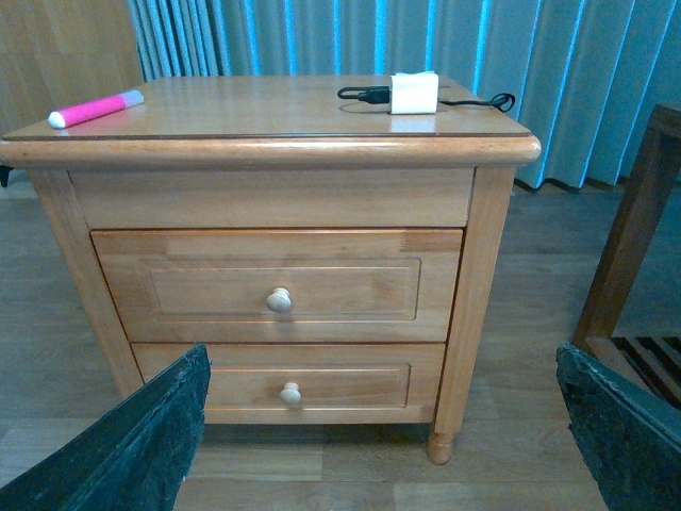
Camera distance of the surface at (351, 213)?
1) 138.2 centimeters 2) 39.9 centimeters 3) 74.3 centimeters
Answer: 2)
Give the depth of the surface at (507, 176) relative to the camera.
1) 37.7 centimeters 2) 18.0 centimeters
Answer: 1)
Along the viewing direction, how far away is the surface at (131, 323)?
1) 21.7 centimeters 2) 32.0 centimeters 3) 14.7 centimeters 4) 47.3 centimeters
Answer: 4)
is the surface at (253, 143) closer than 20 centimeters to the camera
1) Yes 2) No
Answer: 2)
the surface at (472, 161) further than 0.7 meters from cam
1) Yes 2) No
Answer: 2)
